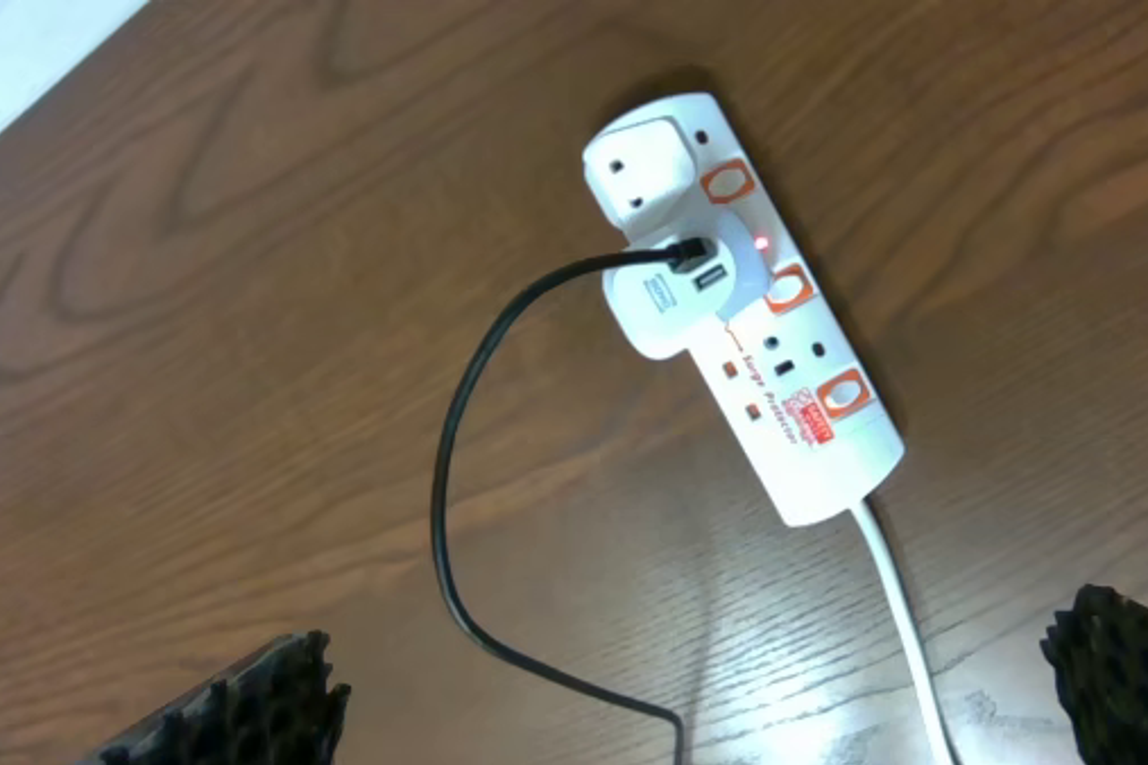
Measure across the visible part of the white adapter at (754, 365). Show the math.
Real span: about 20.4 cm
Edges: (617, 121), (837, 512)
Apparent span = sqrt((837 - 617)^2 + (512 - 121)^2) = 449 px
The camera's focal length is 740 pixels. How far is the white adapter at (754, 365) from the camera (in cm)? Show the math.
Distance = focal length * real span / apparent span = 740 * 20.4 / 449 = 33.6 cm
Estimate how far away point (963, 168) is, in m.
0.331
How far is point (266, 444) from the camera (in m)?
0.436
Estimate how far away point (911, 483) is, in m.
0.356
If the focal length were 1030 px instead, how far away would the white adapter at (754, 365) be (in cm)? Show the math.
Distance = focal length * real span / apparent span = 1030 * 20.4 / 449 = 46.8 cm
